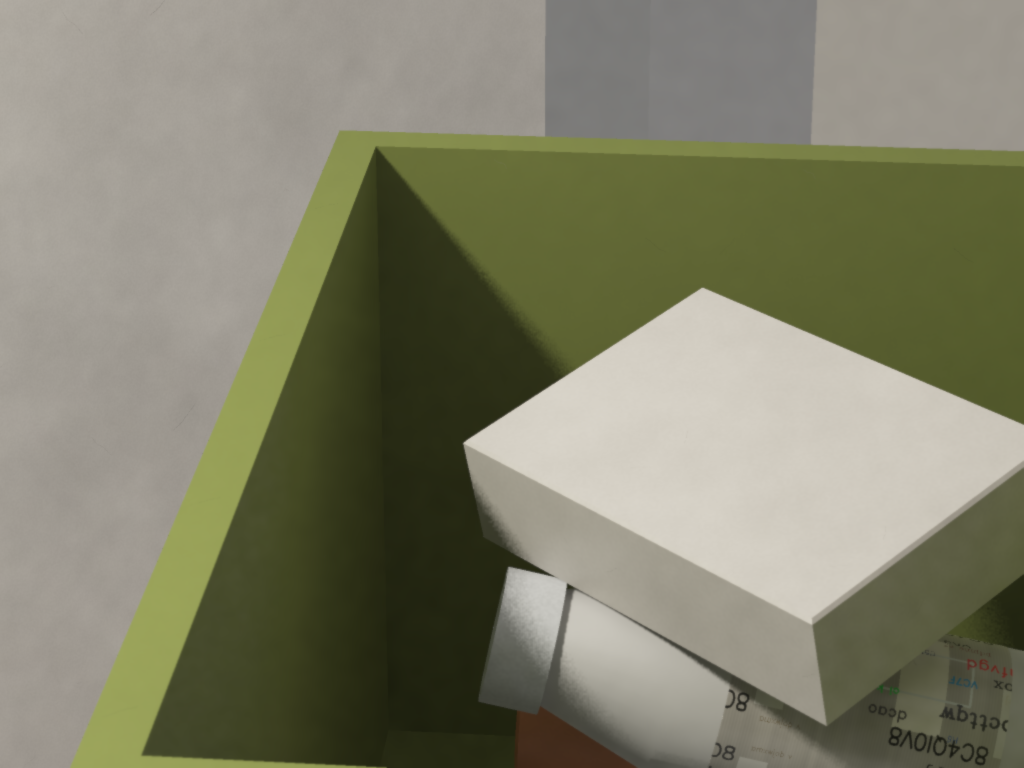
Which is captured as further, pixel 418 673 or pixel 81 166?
pixel 81 166

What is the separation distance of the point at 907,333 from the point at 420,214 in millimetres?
124

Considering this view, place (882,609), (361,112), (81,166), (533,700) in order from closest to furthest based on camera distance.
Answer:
(882,609) → (533,700) → (81,166) → (361,112)

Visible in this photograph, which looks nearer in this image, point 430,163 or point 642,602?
point 642,602

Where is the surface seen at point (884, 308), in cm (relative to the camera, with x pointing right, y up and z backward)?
(9.2, 1.9, -72.3)

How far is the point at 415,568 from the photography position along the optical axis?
766 millimetres

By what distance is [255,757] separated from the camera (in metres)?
0.575

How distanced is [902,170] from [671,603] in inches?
6.08

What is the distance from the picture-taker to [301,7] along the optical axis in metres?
1.167

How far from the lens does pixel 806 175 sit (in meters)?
0.710

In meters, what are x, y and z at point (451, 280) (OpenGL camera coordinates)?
(-0.015, 0.026, -0.731)

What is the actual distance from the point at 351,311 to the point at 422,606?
115 millimetres

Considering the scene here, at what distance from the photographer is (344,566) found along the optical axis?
0.690 m

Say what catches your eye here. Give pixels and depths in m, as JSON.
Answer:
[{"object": "box", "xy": [761, 499], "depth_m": 0.602}]

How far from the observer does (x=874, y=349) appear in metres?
0.728

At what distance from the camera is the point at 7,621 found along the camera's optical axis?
3.819 feet

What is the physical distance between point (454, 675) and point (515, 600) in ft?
0.514

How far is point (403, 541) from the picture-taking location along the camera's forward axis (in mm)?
763
